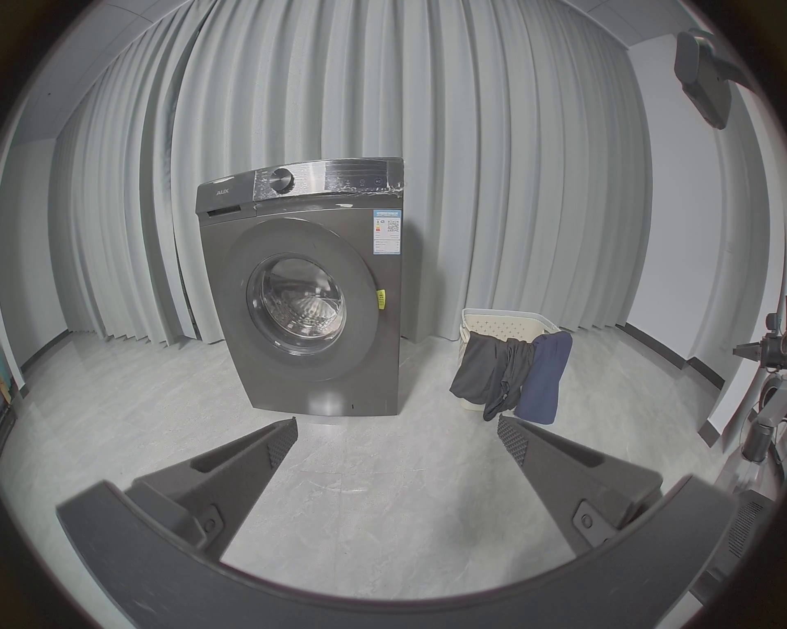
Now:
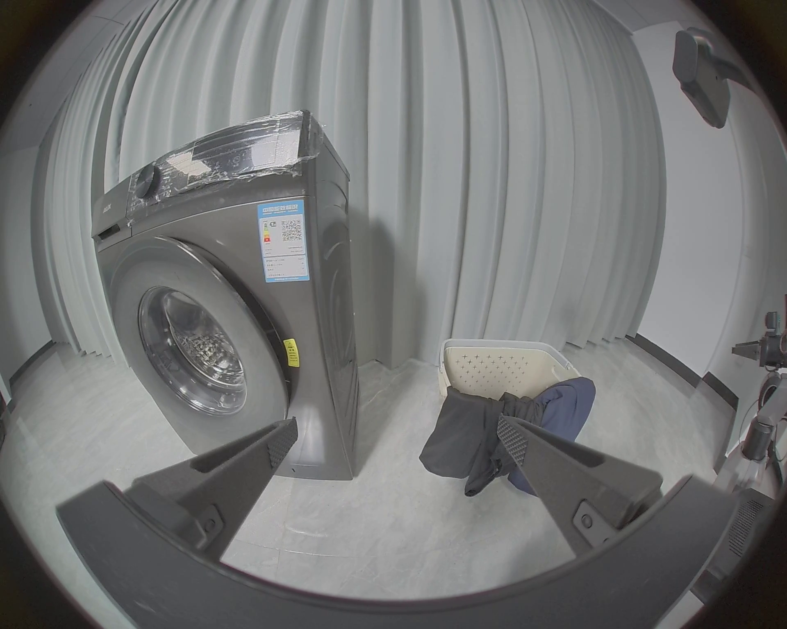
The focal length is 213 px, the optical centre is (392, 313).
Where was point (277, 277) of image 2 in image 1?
[381, 251]
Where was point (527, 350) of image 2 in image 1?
[523, 319]
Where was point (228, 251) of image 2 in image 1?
[350, 234]
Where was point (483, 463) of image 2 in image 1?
[496, 389]
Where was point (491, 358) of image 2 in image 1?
[497, 324]
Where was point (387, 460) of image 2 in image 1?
[421, 403]
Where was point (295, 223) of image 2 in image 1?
[396, 222]
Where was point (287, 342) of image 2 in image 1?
[379, 292]
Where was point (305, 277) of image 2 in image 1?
[398, 252]
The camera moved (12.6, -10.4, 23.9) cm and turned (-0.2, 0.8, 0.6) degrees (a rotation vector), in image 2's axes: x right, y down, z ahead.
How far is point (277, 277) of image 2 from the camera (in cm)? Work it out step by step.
In image 1: (381, 251)
Lens distortion: too large to triangulate
Estimated depth ~ 27.8 cm
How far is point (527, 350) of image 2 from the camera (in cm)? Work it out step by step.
In image 1: (523, 319)
Lens distortion: too large to triangulate
Estimated depth ~ 61.1 cm
